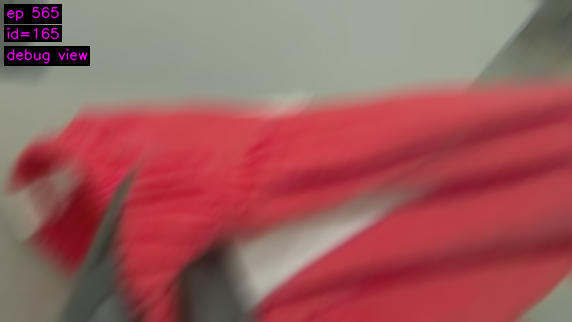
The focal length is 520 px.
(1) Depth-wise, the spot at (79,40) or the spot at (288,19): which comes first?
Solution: That's the spot at (79,40).
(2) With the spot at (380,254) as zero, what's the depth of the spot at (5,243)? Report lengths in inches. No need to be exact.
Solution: The spot at (5,243) is 2 inches farther back.
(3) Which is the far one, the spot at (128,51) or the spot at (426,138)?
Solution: The spot at (128,51) lies farther out.
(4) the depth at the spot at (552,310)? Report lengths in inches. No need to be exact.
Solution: 15 inches, roughly.
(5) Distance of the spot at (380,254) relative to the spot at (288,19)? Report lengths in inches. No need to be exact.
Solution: Just about 27 inches.
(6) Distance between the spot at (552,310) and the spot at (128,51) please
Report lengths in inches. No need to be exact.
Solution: Somewhere around 20 inches.
